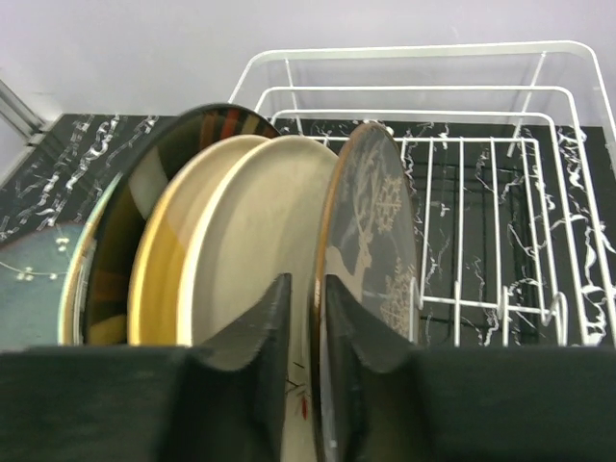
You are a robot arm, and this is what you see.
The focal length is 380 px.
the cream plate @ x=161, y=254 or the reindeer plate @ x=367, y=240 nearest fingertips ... cream plate
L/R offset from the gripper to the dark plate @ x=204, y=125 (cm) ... 5.3 to the left
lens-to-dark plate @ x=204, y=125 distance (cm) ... 19.3
